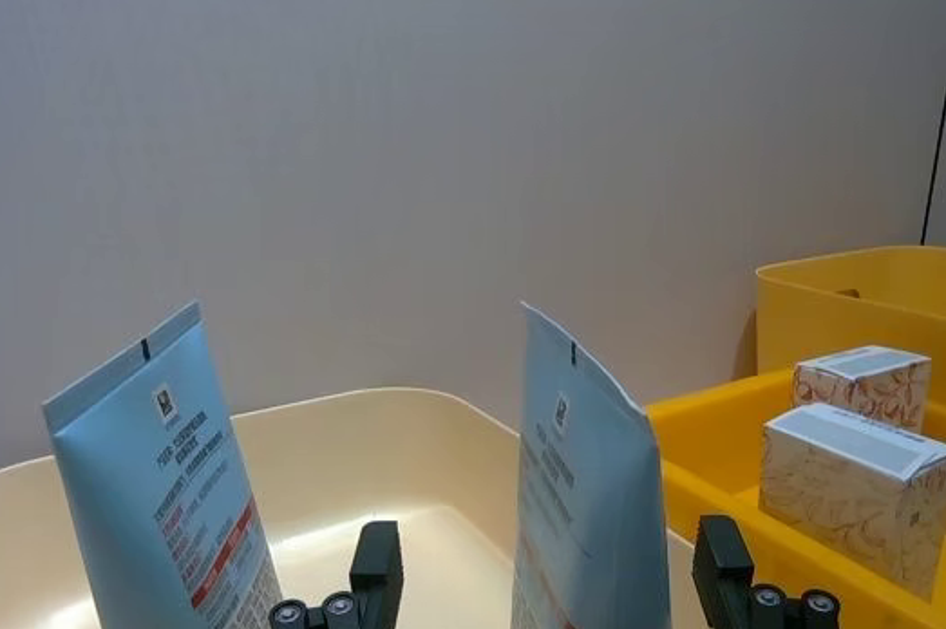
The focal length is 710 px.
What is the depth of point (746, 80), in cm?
45.6
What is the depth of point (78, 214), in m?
0.311
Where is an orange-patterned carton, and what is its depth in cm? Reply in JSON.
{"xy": [874, 382], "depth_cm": 33.7}
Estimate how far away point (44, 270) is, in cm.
31.2
